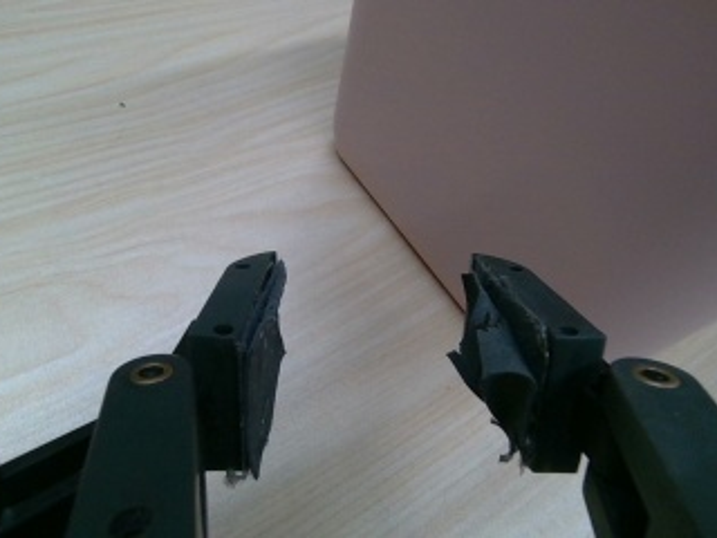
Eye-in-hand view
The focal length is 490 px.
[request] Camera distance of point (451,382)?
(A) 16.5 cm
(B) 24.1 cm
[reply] (A) 16.5 cm
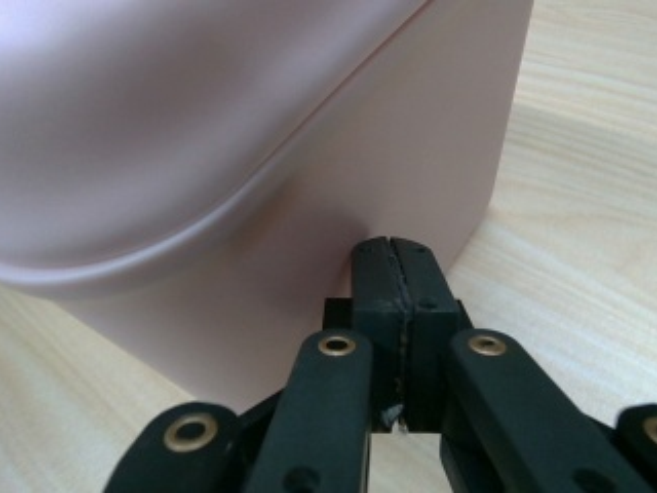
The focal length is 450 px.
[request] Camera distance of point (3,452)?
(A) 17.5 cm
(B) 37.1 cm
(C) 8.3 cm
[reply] (A) 17.5 cm
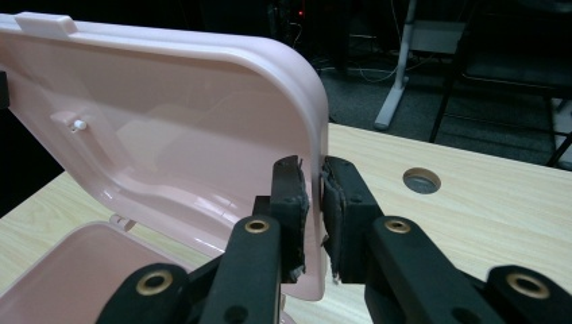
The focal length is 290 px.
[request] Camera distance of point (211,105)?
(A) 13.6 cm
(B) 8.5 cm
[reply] (A) 13.6 cm
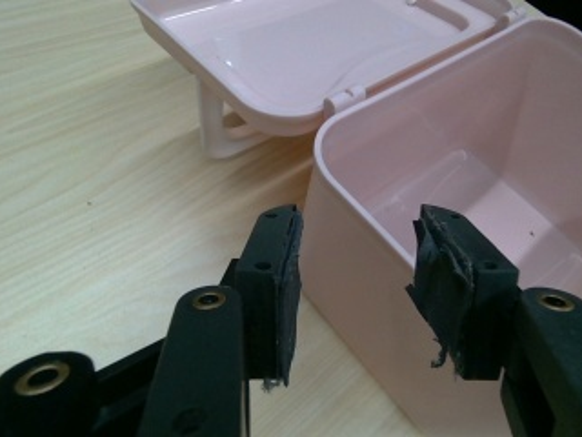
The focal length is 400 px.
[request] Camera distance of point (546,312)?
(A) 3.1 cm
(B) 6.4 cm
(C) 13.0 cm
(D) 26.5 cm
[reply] (B) 6.4 cm
